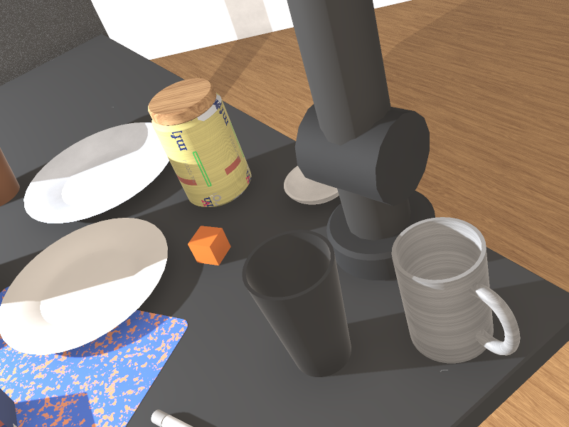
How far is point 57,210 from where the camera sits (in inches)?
31.12

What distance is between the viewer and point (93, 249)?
27.89 inches

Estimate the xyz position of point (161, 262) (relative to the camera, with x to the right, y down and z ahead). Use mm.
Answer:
(-133, 53, 639)

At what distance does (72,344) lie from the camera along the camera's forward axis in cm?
58.3

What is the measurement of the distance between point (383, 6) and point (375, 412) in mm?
2960

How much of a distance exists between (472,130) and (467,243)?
1.751 meters

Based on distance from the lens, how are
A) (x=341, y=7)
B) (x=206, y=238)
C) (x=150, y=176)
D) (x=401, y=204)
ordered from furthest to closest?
(x=150, y=176), (x=206, y=238), (x=401, y=204), (x=341, y=7)

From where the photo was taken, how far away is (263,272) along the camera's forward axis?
0.471 m

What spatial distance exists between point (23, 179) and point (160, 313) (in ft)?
1.439

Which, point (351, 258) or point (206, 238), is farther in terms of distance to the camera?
point (206, 238)

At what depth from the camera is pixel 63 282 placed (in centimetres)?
67.9

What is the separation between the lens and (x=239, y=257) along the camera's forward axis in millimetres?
632

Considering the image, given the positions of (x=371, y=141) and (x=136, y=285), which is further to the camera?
(x=136, y=285)

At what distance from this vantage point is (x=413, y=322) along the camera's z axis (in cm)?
45.8

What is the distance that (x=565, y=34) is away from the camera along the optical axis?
2400 millimetres

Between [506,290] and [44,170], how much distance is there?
66.8 centimetres

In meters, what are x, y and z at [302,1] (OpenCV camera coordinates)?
(0.013, -0.148, 0.411)
